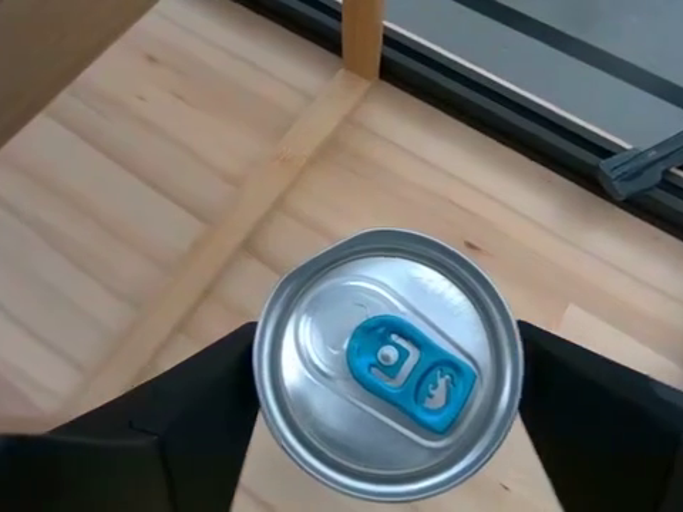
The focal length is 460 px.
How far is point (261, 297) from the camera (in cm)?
22.7
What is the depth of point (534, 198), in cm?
24.7
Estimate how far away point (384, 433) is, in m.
0.09
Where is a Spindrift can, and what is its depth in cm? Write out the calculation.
Pixel: (389, 361)
Edges: (323, 253), (455, 484)
Size in the image = sqrt((455 - 323)**2 + (484 - 253)**2) = 266 px
Real size ~ 4.8 cm
Distance from the camera = focal length * real size / size in the image = 460 * 4.8 / 266 = 8.3 cm
